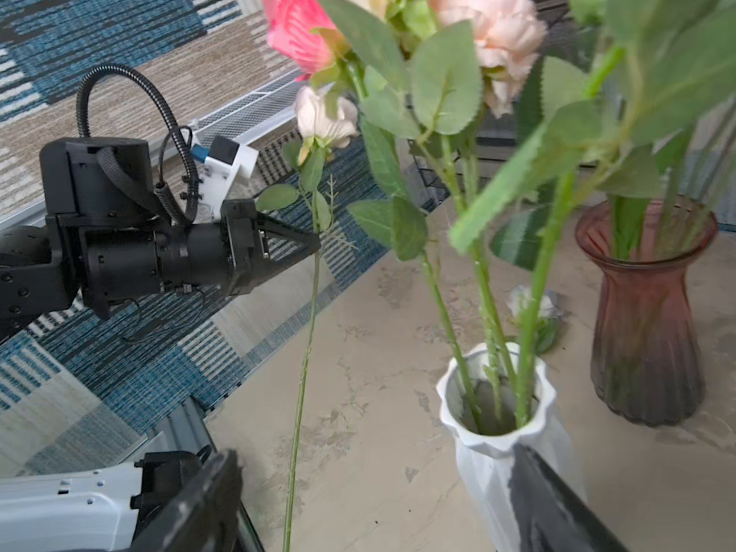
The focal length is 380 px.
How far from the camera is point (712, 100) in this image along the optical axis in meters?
0.11

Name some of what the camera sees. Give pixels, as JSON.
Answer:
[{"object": "dark red glass vase", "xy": [645, 315]}]

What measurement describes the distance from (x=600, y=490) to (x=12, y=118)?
2.708ft

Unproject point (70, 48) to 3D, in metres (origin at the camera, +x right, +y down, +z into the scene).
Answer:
(-0.418, -0.300, 0.534)

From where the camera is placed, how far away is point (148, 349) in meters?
0.70

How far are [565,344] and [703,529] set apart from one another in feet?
0.71

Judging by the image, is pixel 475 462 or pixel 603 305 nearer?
pixel 475 462

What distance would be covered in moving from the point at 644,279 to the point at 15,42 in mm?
773

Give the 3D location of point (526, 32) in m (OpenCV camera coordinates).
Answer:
(0.078, -0.113, 0.183)

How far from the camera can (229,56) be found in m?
0.65

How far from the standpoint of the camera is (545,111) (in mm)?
182

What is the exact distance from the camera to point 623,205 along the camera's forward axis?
330mm

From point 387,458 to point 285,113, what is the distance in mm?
539

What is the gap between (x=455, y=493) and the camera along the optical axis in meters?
0.44

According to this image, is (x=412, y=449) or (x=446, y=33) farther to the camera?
(x=412, y=449)

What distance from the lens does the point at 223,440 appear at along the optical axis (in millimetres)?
642

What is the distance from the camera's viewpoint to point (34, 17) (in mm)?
506

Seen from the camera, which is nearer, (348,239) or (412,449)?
(412,449)
